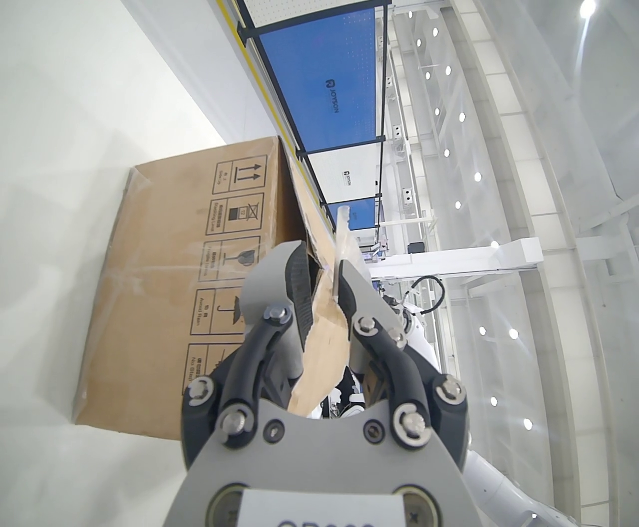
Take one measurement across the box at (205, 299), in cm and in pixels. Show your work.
Real size: about 23.1 cm
Opposite edges: (170, 438), (246, 142)
Apparent size = sqrt((246 - 170)^2 + (438 - 142)^2) = 306 px
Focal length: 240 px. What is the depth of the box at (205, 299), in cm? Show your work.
Distance from the camera = focal length * real size / apparent size = 240 * 23.1 / 306 = 18.1 cm
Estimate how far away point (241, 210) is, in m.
0.188
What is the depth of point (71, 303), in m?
0.175
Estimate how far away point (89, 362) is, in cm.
17.4
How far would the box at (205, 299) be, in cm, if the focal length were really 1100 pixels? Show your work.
Distance from the camera = focal length * real size / apparent size = 1100 * 23.1 / 306 = 83.0 cm
